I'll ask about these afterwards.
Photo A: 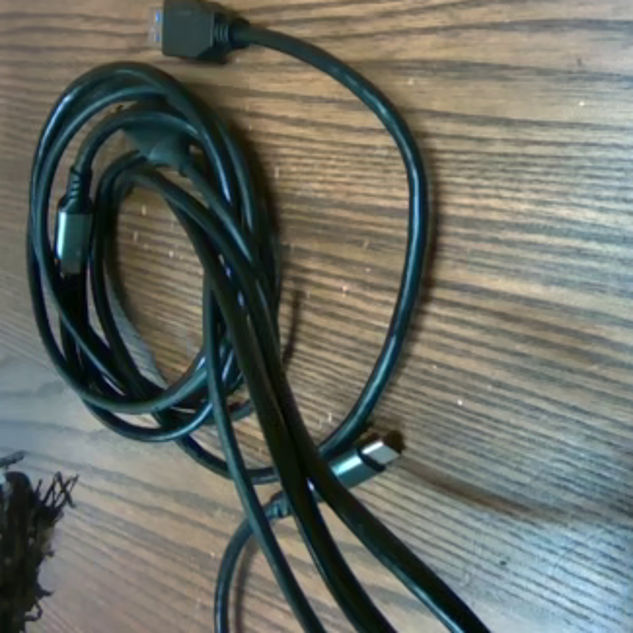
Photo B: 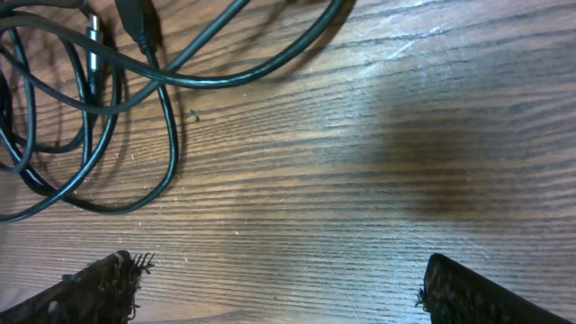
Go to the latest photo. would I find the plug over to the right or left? Left
